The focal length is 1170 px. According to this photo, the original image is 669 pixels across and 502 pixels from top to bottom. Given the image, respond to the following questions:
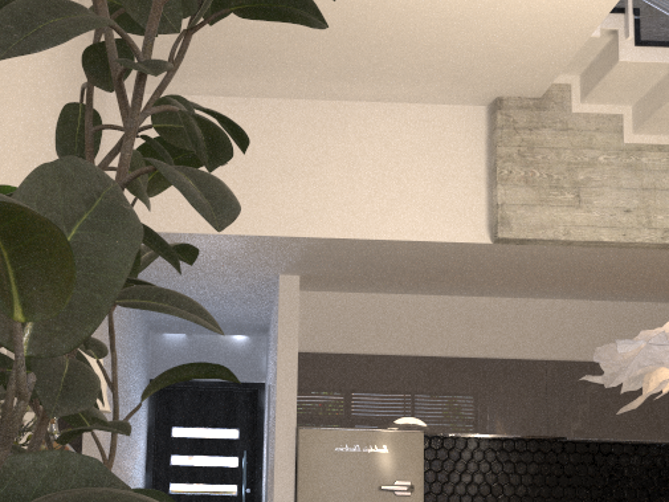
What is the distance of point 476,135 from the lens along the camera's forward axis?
691cm

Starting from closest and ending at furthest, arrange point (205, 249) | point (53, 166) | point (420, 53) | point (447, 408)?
1. point (53, 166)
2. point (420, 53)
3. point (205, 249)
4. point (447, 408)

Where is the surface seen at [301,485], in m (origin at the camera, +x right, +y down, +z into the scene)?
(-0.22, 1.52, 7.59)

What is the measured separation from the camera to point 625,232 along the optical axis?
6.68 meters

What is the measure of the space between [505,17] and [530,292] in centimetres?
314

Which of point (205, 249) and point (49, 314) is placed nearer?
point (49, 314)

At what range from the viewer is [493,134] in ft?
22.5

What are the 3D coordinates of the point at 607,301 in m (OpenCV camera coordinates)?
(1.99, 0.37, 8.74)

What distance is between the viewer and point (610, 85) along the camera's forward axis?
648cm

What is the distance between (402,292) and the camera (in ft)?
27.9

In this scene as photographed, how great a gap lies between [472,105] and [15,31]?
231 inches

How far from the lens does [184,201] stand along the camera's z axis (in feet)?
21.9

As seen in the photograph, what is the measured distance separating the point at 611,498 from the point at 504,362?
1282 millimetres

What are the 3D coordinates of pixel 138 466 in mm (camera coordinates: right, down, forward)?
(-1697, 1870, 10046)

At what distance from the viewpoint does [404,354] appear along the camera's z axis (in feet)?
28.0

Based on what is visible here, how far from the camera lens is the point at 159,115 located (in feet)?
5.92

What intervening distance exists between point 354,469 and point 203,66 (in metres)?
2.86

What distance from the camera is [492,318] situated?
340 inches

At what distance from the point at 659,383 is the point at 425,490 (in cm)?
435

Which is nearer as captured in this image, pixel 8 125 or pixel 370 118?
pixel 8 125

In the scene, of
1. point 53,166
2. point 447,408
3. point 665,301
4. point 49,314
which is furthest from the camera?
point 665,301

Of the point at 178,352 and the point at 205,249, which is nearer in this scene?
the point at 205,249

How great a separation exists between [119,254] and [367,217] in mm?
5711
